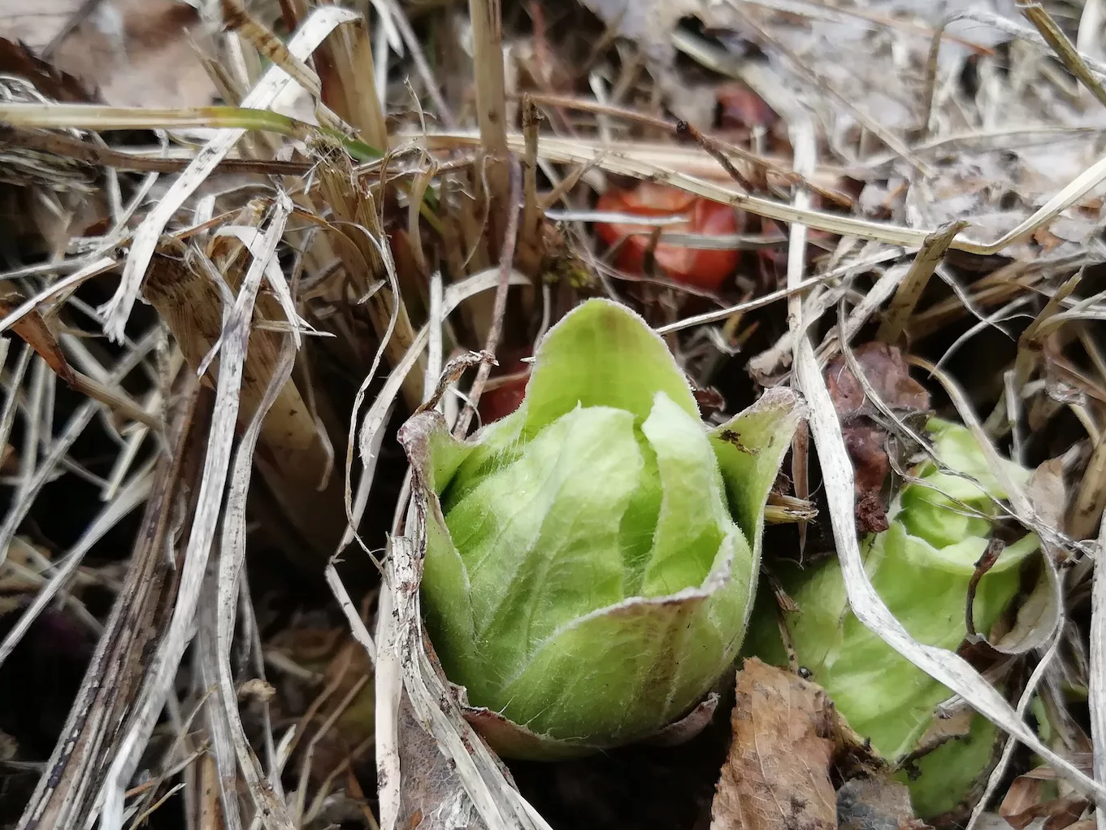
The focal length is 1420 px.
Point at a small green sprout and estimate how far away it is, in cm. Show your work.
Pixel: (595, 537)
Edge pixels: (533, 753), (653, 332)
Apparent size = sqrt((653 - 533)^2 + (753 - 332)^2) = 438 px
Physical size ≈ 4.2 cm
Distance from the camera = focal length * physical size / apparent size = 1420 * 4.2 / 438 = 13.6 cm
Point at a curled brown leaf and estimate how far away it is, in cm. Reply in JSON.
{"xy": [768, 823], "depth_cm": 13.8}
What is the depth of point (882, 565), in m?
0.152
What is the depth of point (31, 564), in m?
0.167
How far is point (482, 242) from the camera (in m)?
0.176
